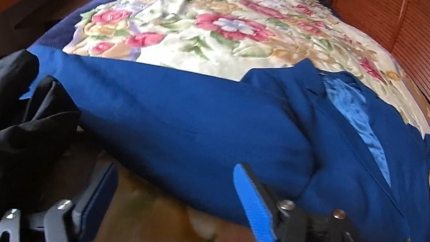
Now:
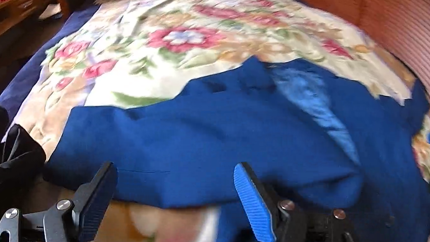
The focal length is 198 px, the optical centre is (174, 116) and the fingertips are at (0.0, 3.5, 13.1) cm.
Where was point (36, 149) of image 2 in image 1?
[74, 111]
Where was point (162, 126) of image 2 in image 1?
[229, 109]
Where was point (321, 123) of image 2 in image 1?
[364, 139]
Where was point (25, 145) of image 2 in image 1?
[60, 104]
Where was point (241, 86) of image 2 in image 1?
[299, 86]
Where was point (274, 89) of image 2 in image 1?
[325, 96]
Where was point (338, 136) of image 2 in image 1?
[377, 154]
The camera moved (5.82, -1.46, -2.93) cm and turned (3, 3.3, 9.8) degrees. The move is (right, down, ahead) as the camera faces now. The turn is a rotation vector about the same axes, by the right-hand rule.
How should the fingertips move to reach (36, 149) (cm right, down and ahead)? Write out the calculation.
In image 1: (74, 111)
Lens distortion: too large to triangulate
Depth by eye: about 16.5 cm
Right of the camera: about -14.2 cm
Down from the camera: about 3.4 cm
From the fingertips = (right, down, depth) - fingertips = (-14.2, 3.4, 16.5) - (0.0, 3.5, 13.1) = (-14.2, -0.1, 3.4) cm
Between the fingers? no
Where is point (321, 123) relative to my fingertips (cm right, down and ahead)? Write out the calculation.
In image 1: (364, 139)
Lens distortion: too large to triangulate
Depth by eye: about 24.0 cm
Right of the camera: about 22.5 cm
Down from the camera: about 1.1 cm
From the fingertips = (right, down, depth) - fingertips = (22.5, 1.1, 24.0) - (0.0, 3.5, 13.1) = (22.5, -2.4, 10.9) cm
Between the fingers? no
